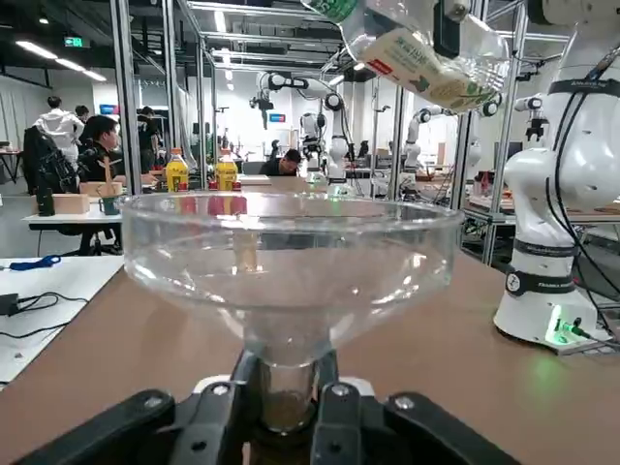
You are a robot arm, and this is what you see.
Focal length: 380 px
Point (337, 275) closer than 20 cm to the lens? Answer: Yes
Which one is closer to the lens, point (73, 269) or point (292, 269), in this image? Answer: Point (292, 269)
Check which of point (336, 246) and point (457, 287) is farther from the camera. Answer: Point (457, 287)
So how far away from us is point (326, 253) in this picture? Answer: About 9.8 cm
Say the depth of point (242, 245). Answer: About 9.6 cm
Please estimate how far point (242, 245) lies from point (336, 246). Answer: About 2.4 cm
